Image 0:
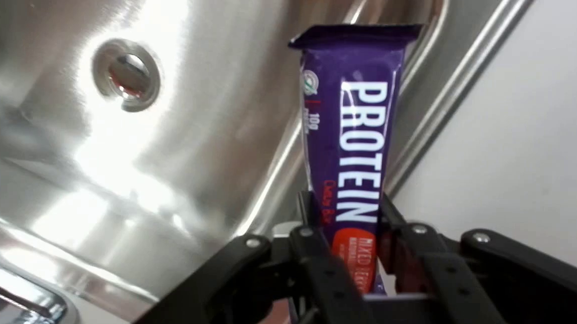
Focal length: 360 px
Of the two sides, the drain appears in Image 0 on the left.
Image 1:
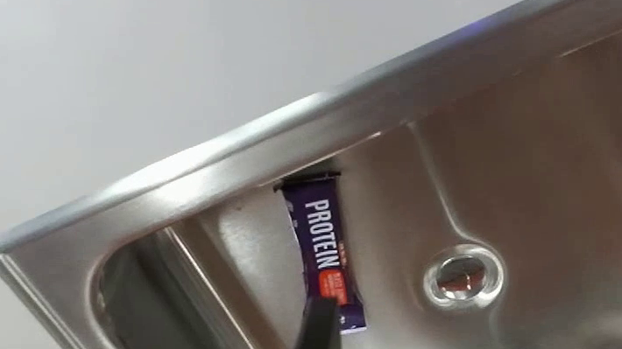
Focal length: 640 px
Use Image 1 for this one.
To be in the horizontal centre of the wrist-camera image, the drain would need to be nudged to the left.
